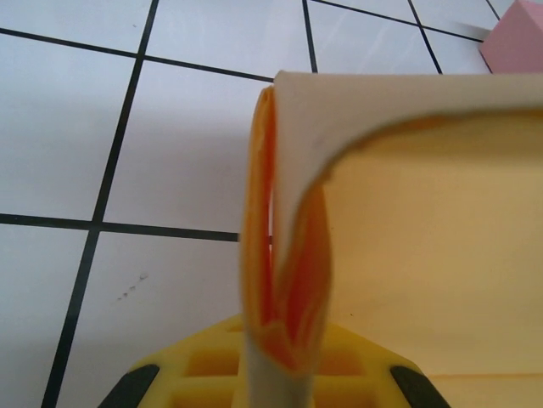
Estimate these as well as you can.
(1) Which is closest to the camera between pixel x=235, y=166 and pixel x=187, y=332? Use a full sentence.
Solution: Comparing pixel x=235, y=166 and pixel x=187, y=332, the smaller distance from the camera belongs to pixel x=187, y=332.
(2) Depth estimate for pixel x=193, y=339, please. No need to be exact. Use a full sentence.
Solution: Pixel x=193, y=339 has a depth from the camera of 7cm.
(3) Could you tell me how far apart pixel x=78, y=107 and pixel x=360, y=348 really are? No need to be exact. Use a full sentence.
Solution: The real-world distance between pixel x=78, y=107 and pixel x=360, y=348 is approximately 15cm.
(4) Checking: how far is pixel x=307, y=52 from my camera right now? No need to be exact. Use a full sentence.
Solution: Seen from the camera, pixel x=307, y=52 lies at a depth of 21cm.
